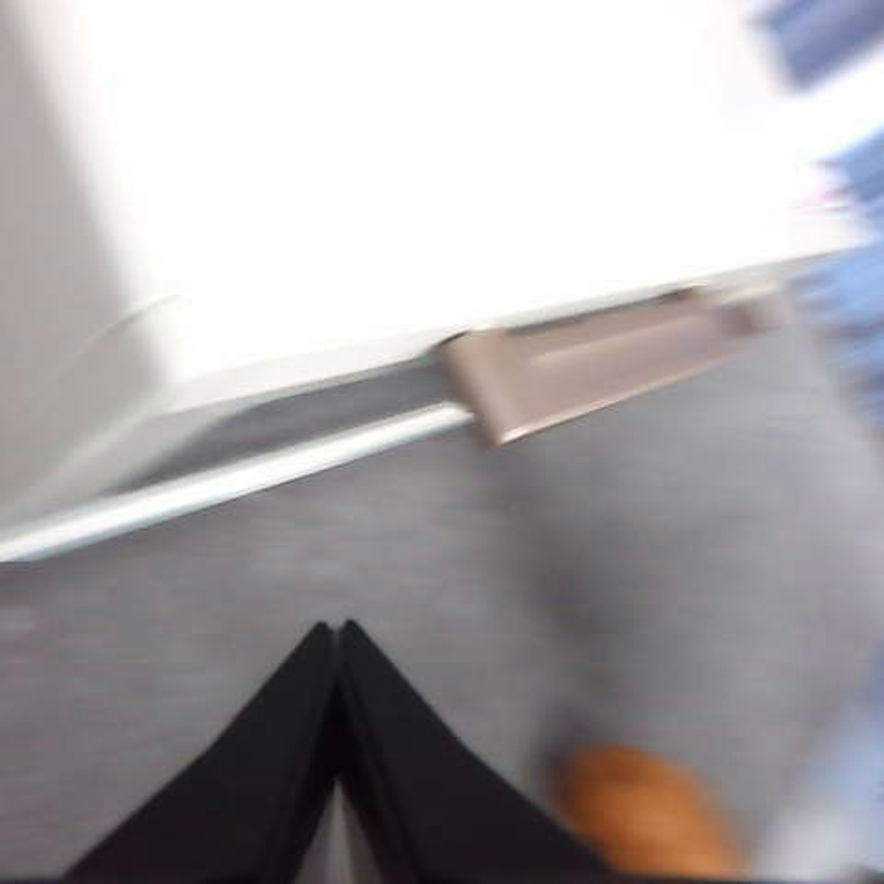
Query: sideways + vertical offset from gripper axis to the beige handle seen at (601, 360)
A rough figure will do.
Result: Right: 7 centimeters, up: 1 centimeter
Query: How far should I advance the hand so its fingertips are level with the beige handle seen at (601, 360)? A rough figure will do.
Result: 11 centimeters
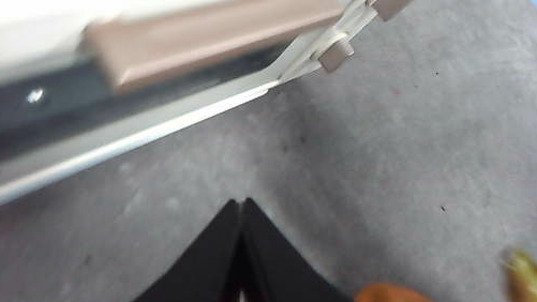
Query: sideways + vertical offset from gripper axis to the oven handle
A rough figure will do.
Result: Left: 1 centimeter, up: 2 centimeters
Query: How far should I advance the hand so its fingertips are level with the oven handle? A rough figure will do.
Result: 10 centimeters
